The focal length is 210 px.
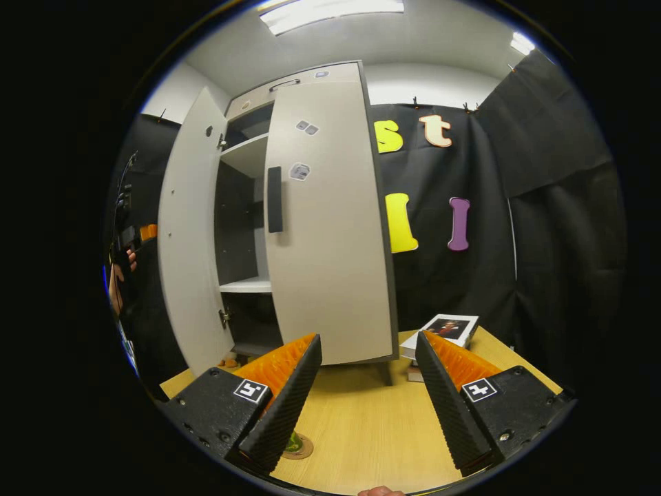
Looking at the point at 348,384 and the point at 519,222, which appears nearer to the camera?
the point at 348,384

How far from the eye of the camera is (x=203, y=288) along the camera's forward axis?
521mm

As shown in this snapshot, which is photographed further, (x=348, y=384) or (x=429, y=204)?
(x=429, y=204)

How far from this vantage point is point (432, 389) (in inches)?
3.16

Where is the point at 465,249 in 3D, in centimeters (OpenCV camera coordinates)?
(59.4, -0.6, 78.9)

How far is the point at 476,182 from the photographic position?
2.525 feet

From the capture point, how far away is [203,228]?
548 mm

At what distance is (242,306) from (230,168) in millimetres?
595

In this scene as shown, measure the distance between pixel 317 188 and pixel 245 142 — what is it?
37.8 cm

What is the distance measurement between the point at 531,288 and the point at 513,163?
699 millimetres

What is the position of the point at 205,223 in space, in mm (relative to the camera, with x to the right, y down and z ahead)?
(-402, -96, 558)

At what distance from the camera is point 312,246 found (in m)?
0.375

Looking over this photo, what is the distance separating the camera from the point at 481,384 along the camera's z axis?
2.01 inches

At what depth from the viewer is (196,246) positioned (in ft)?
1.683

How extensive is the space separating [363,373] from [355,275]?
0.355 metres

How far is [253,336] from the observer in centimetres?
61.7

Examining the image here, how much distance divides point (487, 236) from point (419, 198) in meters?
0.391

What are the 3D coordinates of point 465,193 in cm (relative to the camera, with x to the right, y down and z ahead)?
(60.6, -30.8, 78.4)

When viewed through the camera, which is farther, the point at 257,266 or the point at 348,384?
the point at 257,266

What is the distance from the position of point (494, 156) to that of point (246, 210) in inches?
49.10

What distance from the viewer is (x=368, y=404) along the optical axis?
32.7 cm

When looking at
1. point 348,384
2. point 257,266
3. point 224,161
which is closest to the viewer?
point 348,384

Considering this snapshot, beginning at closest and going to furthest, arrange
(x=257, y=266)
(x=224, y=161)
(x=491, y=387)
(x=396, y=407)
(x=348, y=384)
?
(x=491, y=387) < (x=396, y=407) < (x=348, y=384) < (x=224, y=161) < (x=257, y=266)
